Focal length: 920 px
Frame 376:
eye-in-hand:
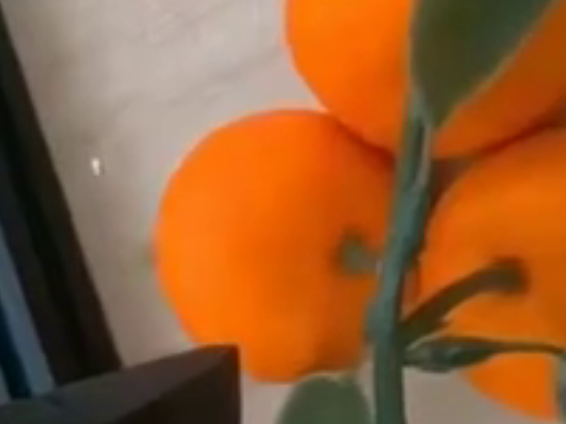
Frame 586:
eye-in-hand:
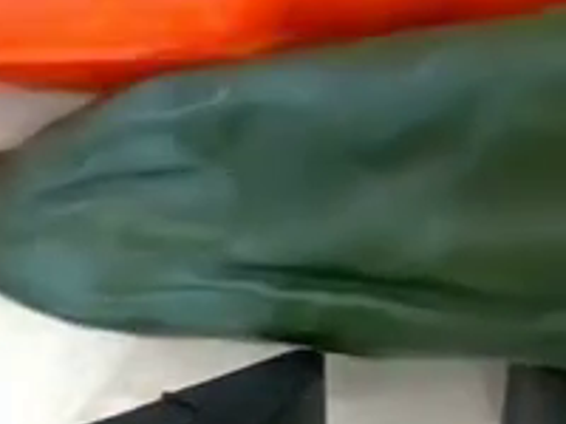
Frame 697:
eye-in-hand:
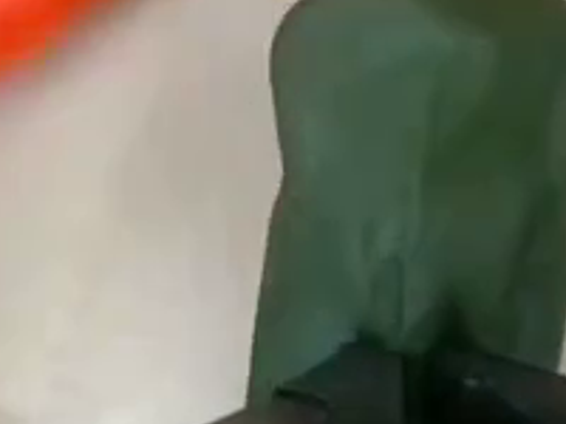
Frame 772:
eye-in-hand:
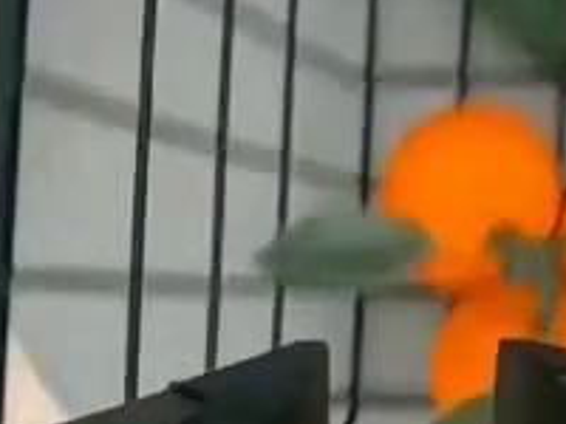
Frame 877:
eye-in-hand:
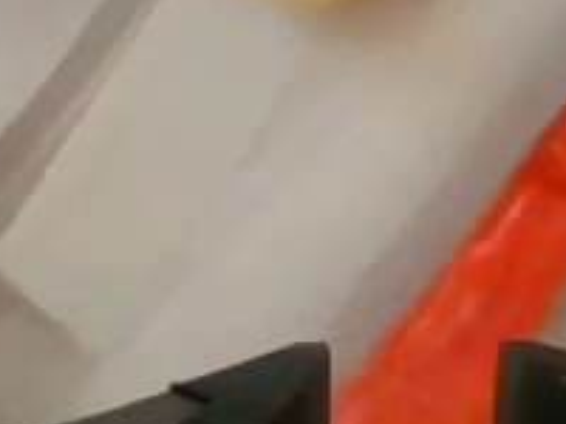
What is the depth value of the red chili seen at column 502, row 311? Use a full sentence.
The camera is 22.2 centimeters from the red chili seen at column 502, row 311.
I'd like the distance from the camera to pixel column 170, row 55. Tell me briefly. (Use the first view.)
19.6 centimeters or so.
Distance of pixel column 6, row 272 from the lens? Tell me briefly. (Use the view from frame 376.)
About 21.1 centimeters from the camera.
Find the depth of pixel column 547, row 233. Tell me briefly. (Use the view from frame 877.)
Approximately 22.2 centimeters.
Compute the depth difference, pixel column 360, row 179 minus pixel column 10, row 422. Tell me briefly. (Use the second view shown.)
Around -4.9 centimeters, I think.
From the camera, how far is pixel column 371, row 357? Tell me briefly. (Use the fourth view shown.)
Roughly 28.2 centimeters from the viewpoint.
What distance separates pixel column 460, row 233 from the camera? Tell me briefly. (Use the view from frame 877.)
Its depth is about 25.3 centimeters.
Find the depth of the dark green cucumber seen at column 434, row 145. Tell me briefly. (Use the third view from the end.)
Estimated at 10.2 centimeters.
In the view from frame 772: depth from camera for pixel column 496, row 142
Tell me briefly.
Depth: 24.4 centimeters.
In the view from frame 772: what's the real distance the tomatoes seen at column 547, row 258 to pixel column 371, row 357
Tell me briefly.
Close to 6.9 centimeters.
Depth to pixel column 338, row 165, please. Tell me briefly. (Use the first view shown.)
16.5 centimeters or so.
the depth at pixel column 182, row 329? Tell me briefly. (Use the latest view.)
26.6 centimeters.
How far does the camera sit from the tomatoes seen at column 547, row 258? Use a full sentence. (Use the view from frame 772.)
The tomatoes seen at column 547, row 258 sit about 23.9 centimeters away.
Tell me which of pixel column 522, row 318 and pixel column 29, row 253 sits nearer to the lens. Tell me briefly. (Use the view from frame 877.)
That would be pixel column 522, row 318.
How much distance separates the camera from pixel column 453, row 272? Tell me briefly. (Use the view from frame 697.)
About 10.3 centimeters.
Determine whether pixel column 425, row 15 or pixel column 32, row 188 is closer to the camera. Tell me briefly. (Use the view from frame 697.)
Pixel column 425, row 15 is nearer.
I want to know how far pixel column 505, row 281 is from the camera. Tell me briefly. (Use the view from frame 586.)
I'd say 9.4 centimeters.
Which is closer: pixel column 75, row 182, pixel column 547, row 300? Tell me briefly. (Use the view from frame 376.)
It's pixel column 547, row 300.
